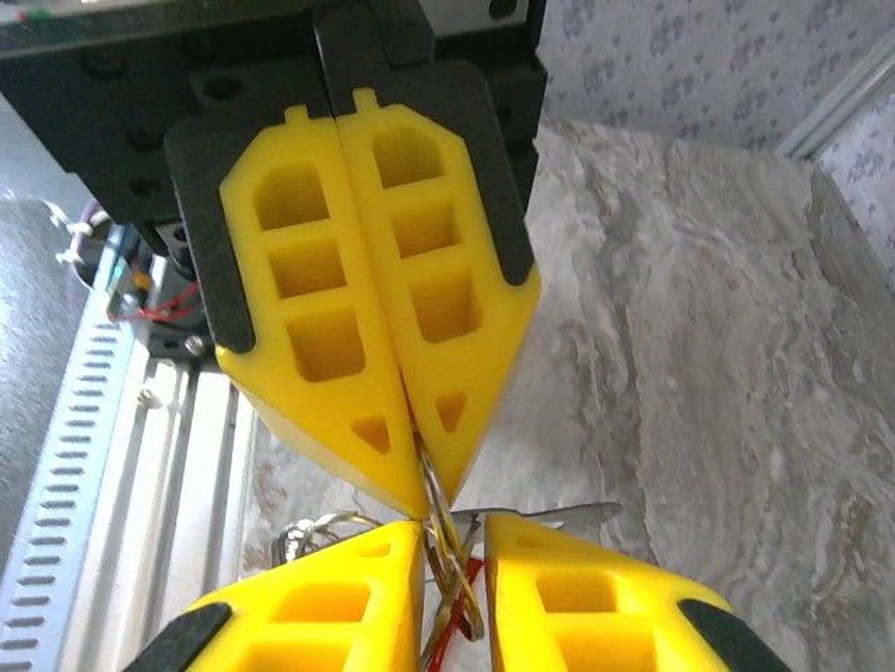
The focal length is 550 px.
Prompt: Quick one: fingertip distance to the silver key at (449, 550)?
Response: 0.8 cm

